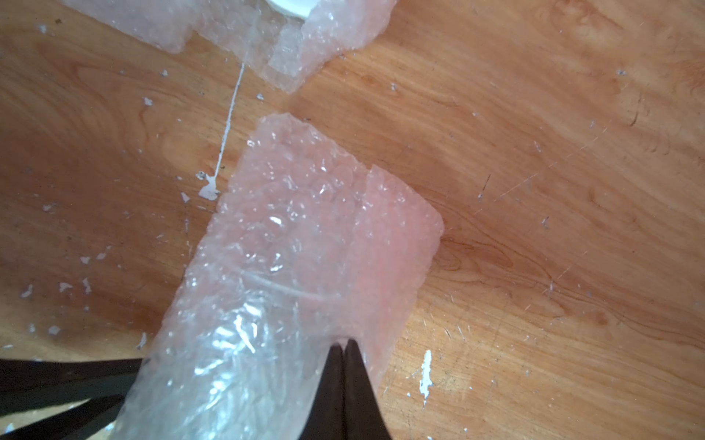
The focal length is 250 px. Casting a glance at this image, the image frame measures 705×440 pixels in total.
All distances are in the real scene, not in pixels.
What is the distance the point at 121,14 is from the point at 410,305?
234 millimetres

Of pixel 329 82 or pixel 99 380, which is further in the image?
pixel 329 82

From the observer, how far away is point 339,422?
62 mm

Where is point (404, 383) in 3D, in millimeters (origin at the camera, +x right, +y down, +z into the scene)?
(38, 102, 159)

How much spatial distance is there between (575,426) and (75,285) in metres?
0.33

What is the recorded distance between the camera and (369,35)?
156 millimetres

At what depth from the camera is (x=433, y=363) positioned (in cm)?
16.1

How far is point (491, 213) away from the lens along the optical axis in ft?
0.55

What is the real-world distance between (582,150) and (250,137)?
22.9cm

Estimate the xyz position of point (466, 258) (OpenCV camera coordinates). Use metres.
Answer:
(0.081, 0.027, 0.165)

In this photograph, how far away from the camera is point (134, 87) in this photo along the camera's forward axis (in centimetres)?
14.0

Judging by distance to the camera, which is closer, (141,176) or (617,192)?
(141,176)

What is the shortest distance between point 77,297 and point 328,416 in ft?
0.53

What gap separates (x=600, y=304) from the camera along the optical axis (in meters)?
0.18

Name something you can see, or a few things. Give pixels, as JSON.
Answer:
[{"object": "bubble wrap", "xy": [304, 228]}]

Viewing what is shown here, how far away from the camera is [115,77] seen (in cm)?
13.9

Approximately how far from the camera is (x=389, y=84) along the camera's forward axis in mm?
159

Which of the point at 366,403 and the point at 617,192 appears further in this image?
the point at 617,192
